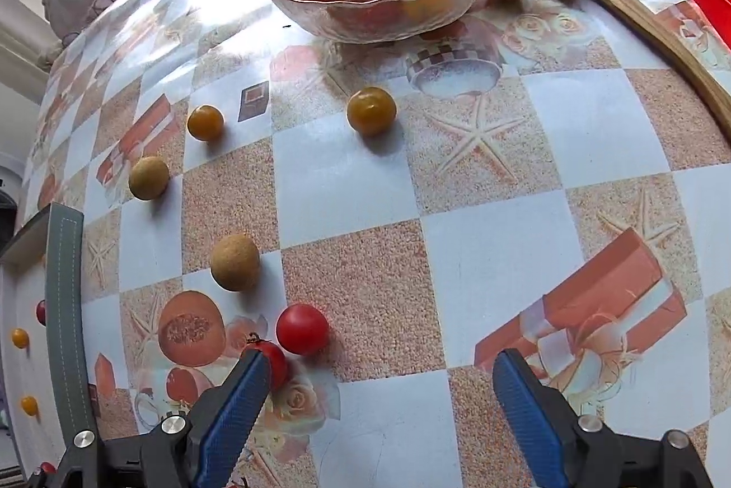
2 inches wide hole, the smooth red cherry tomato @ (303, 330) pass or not Yep
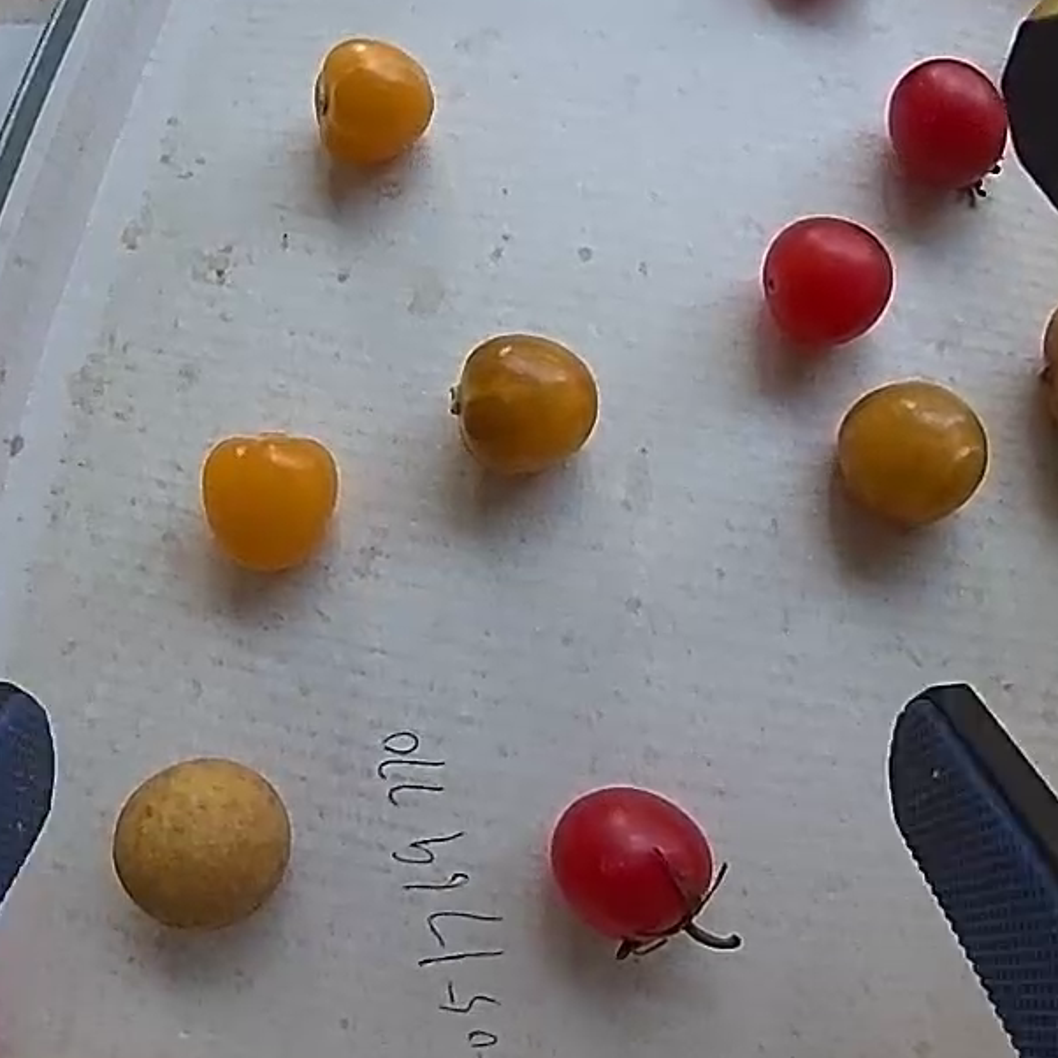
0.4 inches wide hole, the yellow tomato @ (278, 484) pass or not Nope
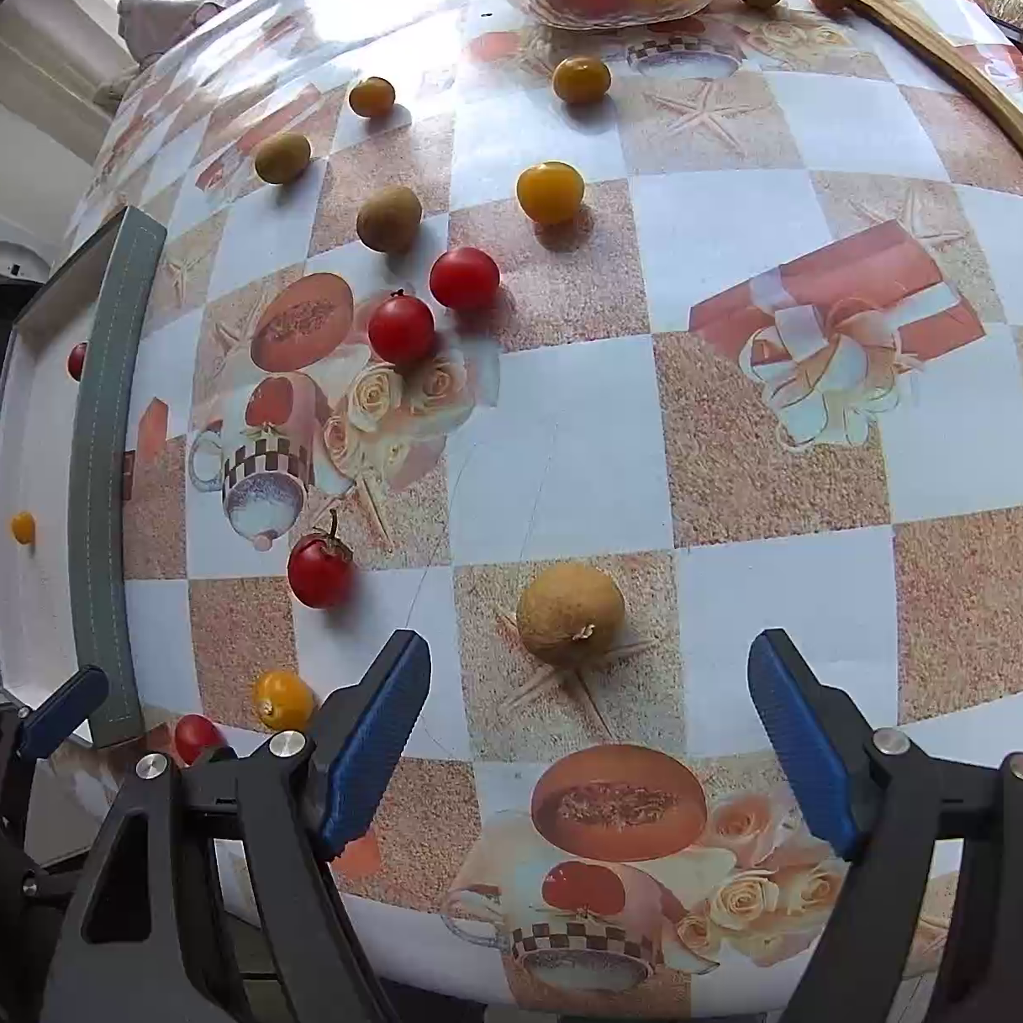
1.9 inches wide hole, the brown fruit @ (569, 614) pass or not Yep
